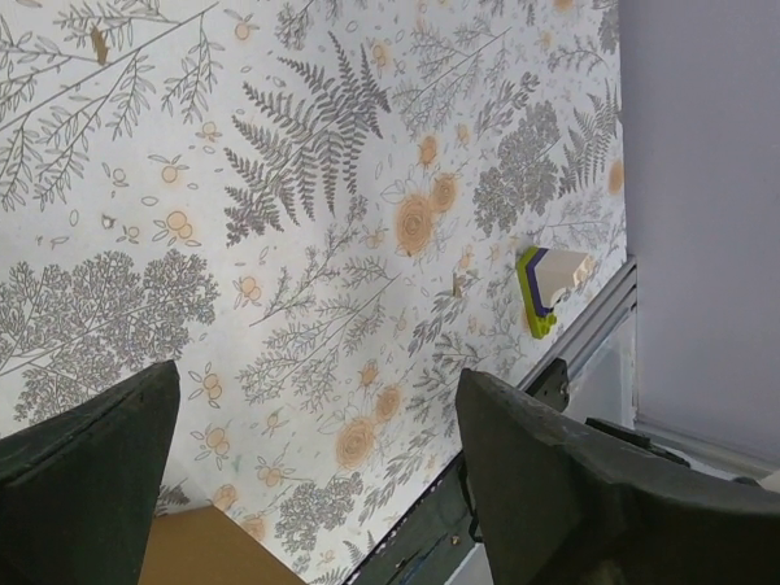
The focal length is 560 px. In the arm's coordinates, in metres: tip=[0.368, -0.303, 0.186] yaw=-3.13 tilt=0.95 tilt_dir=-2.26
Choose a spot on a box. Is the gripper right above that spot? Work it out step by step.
Box: pixel (210, 576)
Going straight down, the gripper lands at: (87, 300)
Gap right in the image ≈ 0.027 m
Gap up in the image ≈ -0.133 m
Image right, in the arm's axes = (cos(yaw), sin(yaw)) = (cos(-3.13), sin(-3.13)) = (-1.000, -0.012)
Image up, in the arm's axes = (-sin(yaw), cos(yaw)) = (0.012, -1.000)
Move = gap right · image right + gap up · image up = 0.027 · (-1.000, -0.012) + (-0.133) · (0.012, -1.000) = (-0.029, 0.133) m
Target = tip + move = (0.368, -0.303) + (-0.029, 0.133) = (0.339, -0.170) m
Length of the move = √((-0.029)² + 0.133²) = 0.136 m
Lined up (within 0.02 m)? 0.136 ≥ 0.02, so no
